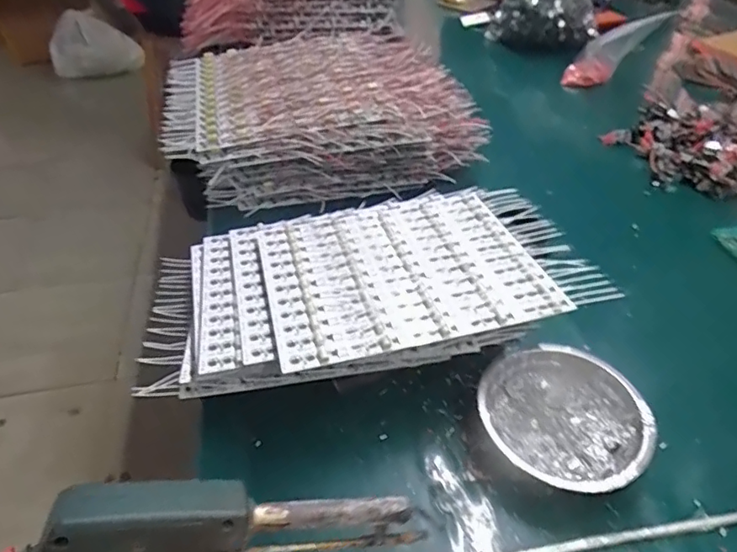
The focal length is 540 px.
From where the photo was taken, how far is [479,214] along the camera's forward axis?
1.743 ft

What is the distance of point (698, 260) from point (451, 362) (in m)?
0.320

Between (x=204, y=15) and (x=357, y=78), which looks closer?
(x=357, y=78)

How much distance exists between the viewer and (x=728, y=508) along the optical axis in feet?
1.304

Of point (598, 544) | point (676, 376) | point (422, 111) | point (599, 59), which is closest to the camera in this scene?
point (598, 544)

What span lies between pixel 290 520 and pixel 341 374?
0.677 ft

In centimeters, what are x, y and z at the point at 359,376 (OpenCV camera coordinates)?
(-0.8, 8.7, 46.5)

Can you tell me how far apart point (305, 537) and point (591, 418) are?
0.278m

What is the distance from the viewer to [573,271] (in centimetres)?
45.2

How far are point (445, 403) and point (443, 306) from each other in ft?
0.310

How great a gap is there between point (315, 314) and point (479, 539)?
20.2cm

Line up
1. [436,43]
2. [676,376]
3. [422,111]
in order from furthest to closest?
1. [436,43]
2. [422,111]
3. [676,376]

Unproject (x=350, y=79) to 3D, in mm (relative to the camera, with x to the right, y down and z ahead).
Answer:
(-23, -255, 697)

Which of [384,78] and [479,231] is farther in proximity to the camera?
[384,78]

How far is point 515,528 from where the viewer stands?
1.257 feet

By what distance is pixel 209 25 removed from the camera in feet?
3.325

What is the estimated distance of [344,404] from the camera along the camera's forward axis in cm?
45.4

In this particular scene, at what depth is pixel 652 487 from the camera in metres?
0.407

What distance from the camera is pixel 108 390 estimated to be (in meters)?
1.375

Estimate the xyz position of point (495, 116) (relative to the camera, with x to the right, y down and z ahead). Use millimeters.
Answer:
(297, -371, 1250)

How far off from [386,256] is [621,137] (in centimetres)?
50.3

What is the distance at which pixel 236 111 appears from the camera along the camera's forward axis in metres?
0.645
